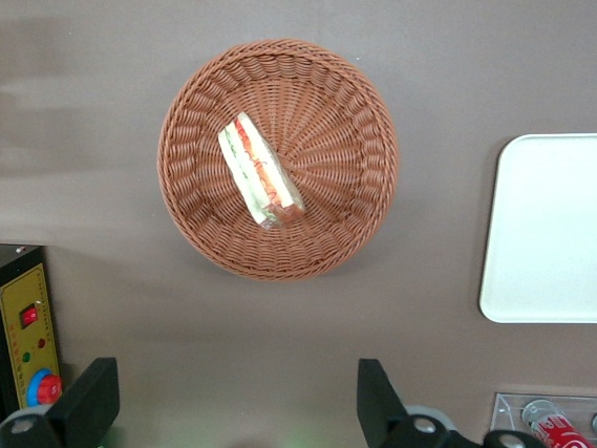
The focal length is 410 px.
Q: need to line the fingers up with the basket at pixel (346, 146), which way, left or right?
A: right
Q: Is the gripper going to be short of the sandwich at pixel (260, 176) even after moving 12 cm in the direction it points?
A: Yes
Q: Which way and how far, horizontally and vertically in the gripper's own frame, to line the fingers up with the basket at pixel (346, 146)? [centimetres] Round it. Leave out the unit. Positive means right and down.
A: 11, -10
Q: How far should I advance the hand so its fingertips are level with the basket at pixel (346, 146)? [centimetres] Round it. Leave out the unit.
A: 38
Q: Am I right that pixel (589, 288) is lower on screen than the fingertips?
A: No
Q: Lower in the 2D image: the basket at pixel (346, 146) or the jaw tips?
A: The jaw tips
